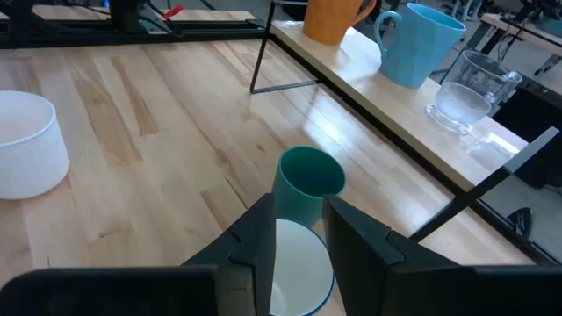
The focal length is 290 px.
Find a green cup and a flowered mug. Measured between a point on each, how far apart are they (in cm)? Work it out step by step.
Green cup: at (306, 183), depth ≈ 37.1 cm
Flowered mug: at (299, 262), depth ≈ 23.8 cm
Gap in the image plane ≈ 5.7 cm
Depth gap = 37.1 - 23.8 = 13.3 cm
Total distance = √(gap in the image plane² + depth gap²) = √(5.7² + 13.3²) = 14.5 cm
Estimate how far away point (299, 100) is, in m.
0.613
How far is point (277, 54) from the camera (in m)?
0.740
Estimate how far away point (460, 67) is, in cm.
36.0
